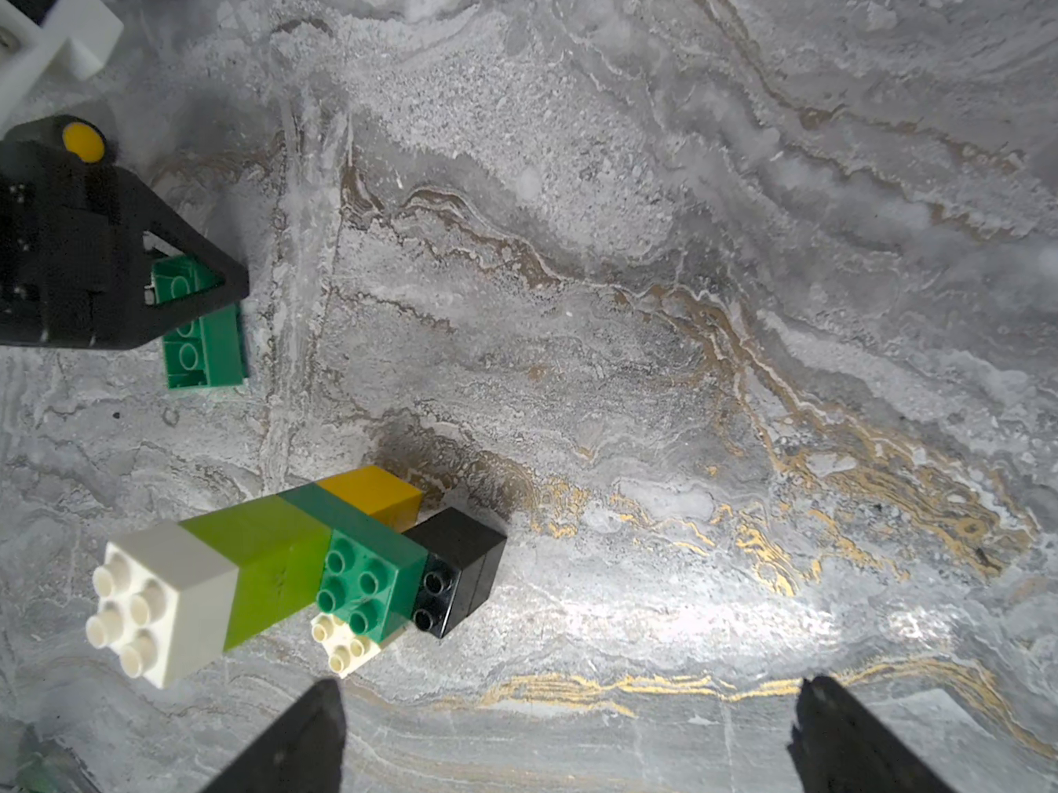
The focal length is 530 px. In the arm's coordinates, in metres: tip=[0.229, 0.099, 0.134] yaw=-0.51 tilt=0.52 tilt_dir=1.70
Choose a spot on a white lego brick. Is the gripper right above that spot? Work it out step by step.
White lego brick: pixel (164, 582)
Where the gripper would land: (680, 527)
Offset right in the image ≈ -0.132 m
Offset up in the image ≈ 0.000 m
Image right, in the arm's axes = (cos(yaw), sin(yaw)) = (cos(-0.51), sin(-0.51)) = (0.873, -0.488)
Image up, in the arm's axes = (-sin(yaw), cos(yaw)) = (0.488, 0.873)
Move = offset right × image right + offset up × image up = -0.132 × (0.873, -0.488) + 0.000 × (0.488, 0.873) = (-0.115, 0.064) m
New position = tip + move = (0.229, 0.099) + (-0.115, 0.064) = (0.114, 0.163) m
Length of the move = √((-0.115)² + 0.064²) = 0.132 m
Lined up (within 0.02 m)? 0.132 ≥ 0.02, so no
